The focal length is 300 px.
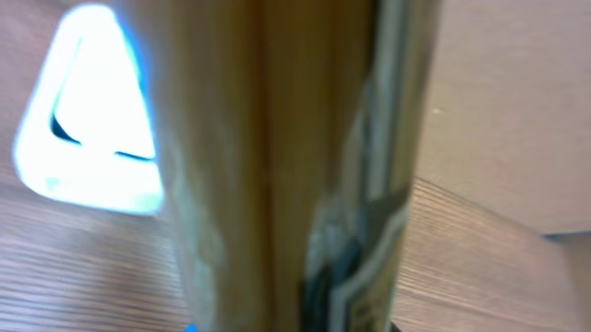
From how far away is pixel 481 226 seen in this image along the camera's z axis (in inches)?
19.61

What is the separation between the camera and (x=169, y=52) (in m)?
0.203

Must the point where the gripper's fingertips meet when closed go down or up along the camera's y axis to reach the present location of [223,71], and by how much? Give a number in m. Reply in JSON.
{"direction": "up", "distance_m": 0.097}

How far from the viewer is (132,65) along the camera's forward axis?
21.0cm

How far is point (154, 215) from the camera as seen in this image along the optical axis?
0.254 m

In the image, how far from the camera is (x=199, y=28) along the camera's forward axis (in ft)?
0.647

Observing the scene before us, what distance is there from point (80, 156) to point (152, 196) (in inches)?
2.38

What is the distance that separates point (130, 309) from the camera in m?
0.224

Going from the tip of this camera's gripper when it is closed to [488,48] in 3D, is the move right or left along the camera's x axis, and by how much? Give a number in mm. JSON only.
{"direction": "right", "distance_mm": 174}

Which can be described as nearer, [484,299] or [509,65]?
[509,65]

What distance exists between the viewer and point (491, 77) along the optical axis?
0.288 metres

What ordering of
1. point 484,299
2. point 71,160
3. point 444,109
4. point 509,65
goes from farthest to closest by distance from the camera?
point 484,299 → point 444,109 → point 509,65 → point 71,160

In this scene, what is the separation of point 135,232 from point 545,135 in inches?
17.63

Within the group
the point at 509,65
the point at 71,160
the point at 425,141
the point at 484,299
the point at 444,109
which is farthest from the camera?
the point at 484,299

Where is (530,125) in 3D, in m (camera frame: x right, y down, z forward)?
(0.271, -0.044, 0.339)

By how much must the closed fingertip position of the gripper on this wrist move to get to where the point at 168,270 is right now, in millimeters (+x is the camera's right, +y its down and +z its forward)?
(-102, 53, 151)

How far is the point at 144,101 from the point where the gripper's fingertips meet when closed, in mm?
177

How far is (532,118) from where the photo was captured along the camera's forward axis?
329 mm

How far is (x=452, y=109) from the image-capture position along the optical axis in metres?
0.328

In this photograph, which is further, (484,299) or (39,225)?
(484,299)

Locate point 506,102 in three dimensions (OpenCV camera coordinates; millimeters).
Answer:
(226, -65, 313)

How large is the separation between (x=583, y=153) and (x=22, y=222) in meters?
0.576

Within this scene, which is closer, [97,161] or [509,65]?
[97,161]

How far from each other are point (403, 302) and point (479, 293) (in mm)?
165

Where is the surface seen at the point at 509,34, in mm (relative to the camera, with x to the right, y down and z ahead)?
(181, -109, 248)

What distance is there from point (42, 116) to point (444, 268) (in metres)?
0.468

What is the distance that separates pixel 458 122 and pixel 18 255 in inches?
16.57
